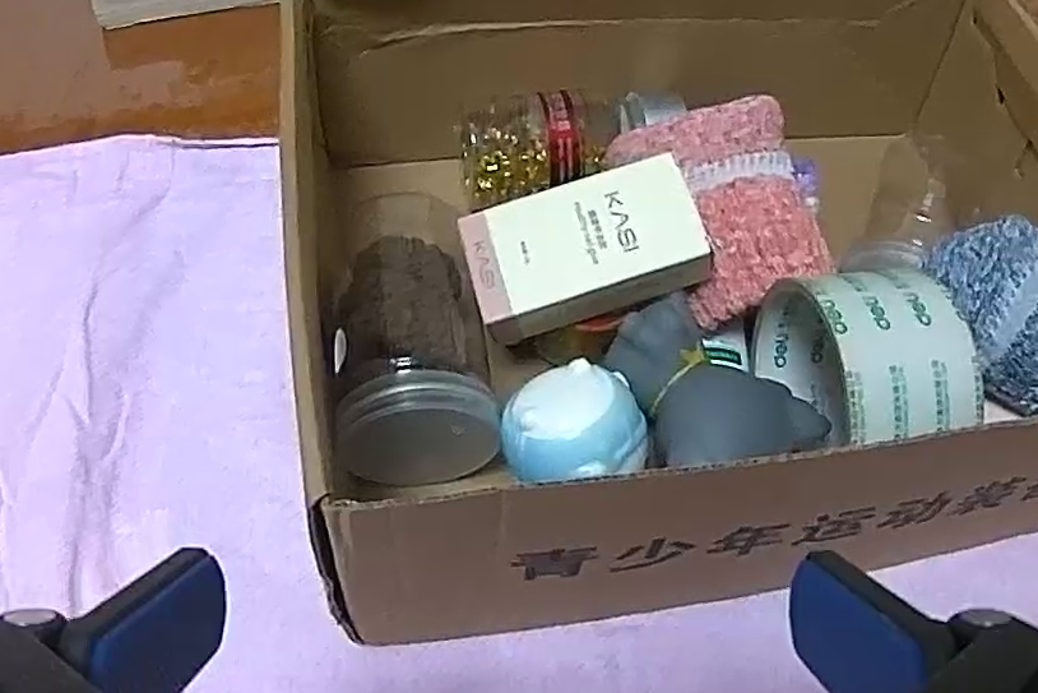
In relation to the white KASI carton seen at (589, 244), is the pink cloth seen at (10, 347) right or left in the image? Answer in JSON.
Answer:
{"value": "left"}
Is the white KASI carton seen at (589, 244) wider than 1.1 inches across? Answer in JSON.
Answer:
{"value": true}
